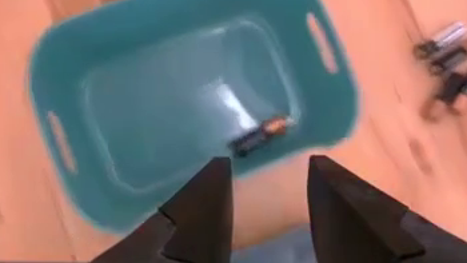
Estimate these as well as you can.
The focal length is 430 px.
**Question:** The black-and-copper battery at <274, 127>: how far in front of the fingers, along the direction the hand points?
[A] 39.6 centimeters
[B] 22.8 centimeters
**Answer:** [B]

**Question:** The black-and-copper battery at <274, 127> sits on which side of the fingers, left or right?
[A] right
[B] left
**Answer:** [A]

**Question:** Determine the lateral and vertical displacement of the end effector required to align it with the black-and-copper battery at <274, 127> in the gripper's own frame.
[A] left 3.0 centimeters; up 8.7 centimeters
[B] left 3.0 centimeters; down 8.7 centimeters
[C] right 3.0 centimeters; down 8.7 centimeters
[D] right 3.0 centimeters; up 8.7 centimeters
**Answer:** [C]

